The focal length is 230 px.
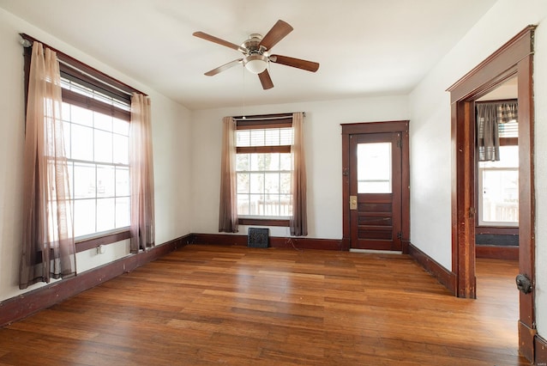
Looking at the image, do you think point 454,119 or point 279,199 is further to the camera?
point 279,199

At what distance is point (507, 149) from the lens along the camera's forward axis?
3747 millimetres

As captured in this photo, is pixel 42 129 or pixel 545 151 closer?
pixel 545 151

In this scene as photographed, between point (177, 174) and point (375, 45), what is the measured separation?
368cm

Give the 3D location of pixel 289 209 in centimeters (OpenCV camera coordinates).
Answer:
(29, 49, 426)

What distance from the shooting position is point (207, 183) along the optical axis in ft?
15.4

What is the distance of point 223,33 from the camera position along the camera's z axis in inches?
89.2

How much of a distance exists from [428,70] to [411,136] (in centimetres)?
106

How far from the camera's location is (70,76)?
2.49 m

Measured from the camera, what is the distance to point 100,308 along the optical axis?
2218 mm

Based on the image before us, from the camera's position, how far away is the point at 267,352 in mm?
1628

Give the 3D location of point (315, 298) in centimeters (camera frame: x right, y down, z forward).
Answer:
(43, 120, 240)

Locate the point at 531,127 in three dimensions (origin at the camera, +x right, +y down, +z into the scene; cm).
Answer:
(173, -37, 154)

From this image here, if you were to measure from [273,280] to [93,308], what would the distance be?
6.09 ft

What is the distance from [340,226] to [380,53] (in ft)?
8.93

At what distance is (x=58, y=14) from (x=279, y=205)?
12.0ft

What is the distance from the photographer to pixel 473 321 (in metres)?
1.98

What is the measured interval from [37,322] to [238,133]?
11.8ft

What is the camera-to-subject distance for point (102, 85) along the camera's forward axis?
111 inches

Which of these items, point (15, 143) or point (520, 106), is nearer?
point (520, 106)

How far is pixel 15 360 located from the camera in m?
1.56

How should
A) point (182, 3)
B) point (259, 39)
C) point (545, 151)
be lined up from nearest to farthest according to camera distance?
1. point (545, 151)
2. point (182, 3)
3. point (259, 39)

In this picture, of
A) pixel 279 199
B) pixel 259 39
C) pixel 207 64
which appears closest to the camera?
pixel 259 39
